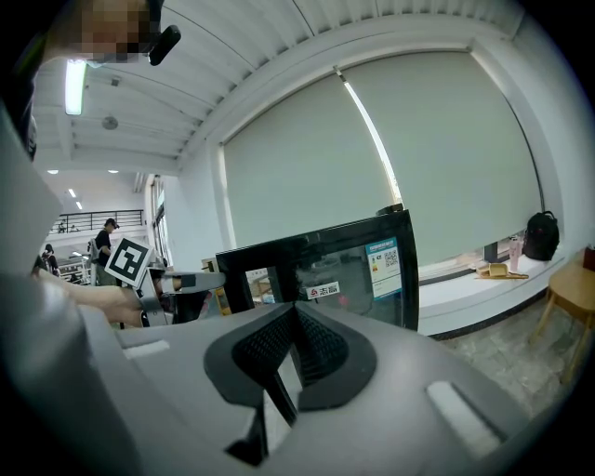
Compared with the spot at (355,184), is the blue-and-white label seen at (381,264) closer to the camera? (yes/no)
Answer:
Yes.
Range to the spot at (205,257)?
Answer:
Roughly 65.5 in.
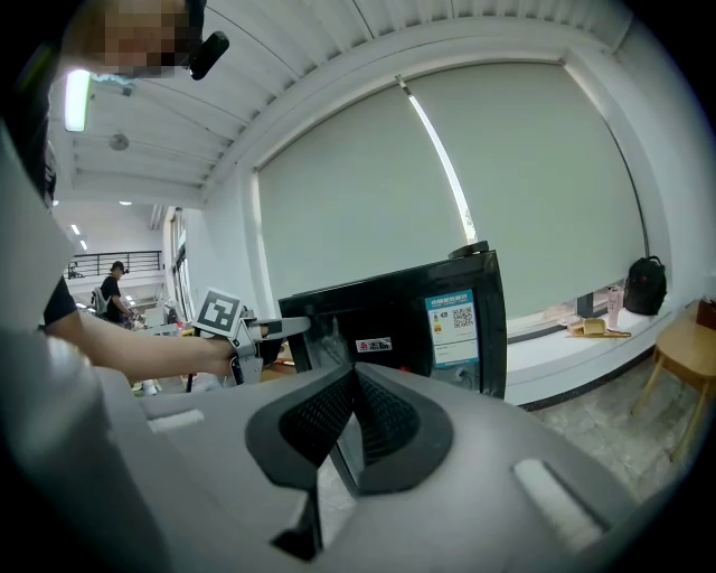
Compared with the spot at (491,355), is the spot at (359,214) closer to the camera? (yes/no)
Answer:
No.
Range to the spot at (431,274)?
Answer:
Roughly 8.3 in.
